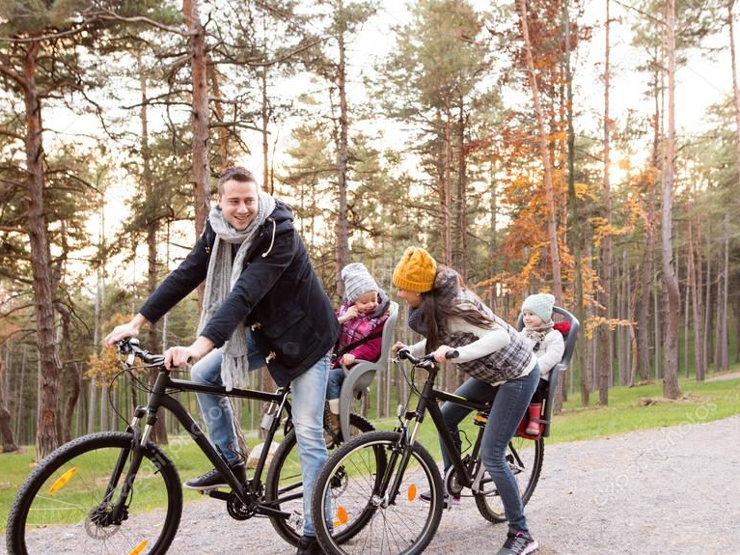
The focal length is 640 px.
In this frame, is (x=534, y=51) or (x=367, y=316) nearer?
(x=367, y=316)

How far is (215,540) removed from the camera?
15.4ft

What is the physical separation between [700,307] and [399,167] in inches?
1343

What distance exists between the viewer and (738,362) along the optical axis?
50.1 meters

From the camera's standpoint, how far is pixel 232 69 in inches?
635

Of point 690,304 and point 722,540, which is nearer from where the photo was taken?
point 722,540

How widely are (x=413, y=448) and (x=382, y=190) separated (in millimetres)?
21763

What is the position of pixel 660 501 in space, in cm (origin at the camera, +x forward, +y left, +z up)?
(521, -237, -183)

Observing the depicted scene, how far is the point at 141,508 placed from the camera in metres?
3.10

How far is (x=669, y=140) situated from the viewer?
1752 centimetres

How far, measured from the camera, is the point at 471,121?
21.7m

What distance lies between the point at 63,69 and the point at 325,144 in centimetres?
936

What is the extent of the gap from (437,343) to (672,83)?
54.3 feet

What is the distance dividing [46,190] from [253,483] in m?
13.9

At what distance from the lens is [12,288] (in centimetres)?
2335

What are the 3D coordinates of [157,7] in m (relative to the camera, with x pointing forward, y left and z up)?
(10.55, 3.47, 4.40)

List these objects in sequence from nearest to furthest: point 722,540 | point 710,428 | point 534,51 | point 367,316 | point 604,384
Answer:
point 722,540, point 367,316, point 710,428, point 534,51, point 604,384

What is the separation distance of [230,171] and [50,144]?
48.4ft

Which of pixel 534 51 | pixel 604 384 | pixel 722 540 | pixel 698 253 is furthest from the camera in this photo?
pixel 698 253

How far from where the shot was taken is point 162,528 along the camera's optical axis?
3.57 meters

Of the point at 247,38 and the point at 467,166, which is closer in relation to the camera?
the point at 247,38

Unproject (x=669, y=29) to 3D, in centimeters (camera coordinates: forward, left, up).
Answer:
(1752, -801, 663)

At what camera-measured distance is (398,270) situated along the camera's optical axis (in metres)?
3.74
